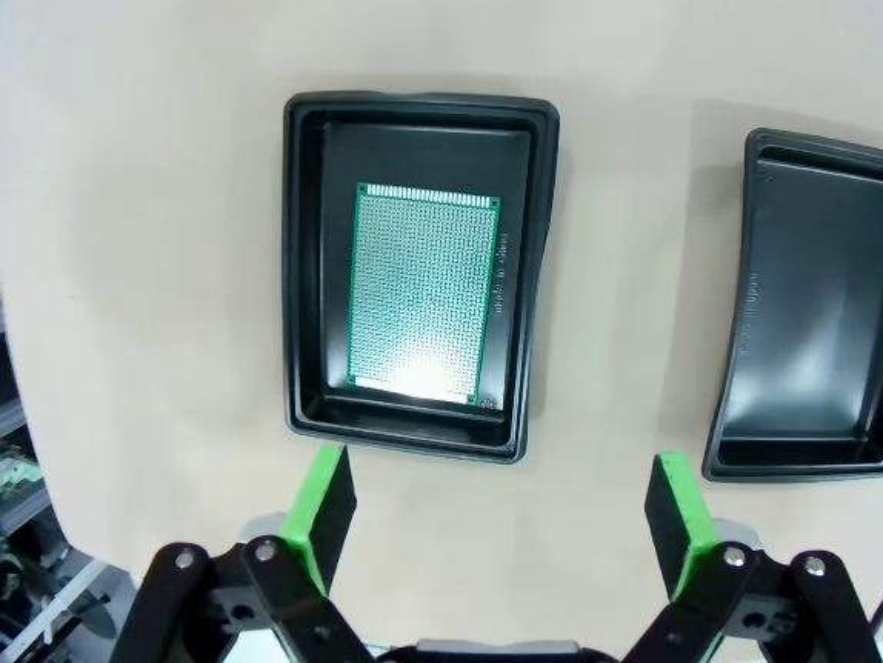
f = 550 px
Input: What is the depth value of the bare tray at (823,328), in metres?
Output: About 0.285 m
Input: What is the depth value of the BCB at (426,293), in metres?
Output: About 0.305 m
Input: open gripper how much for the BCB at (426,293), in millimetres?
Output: About 79 mm
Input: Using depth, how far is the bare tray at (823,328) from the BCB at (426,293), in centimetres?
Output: About 23.4 cm
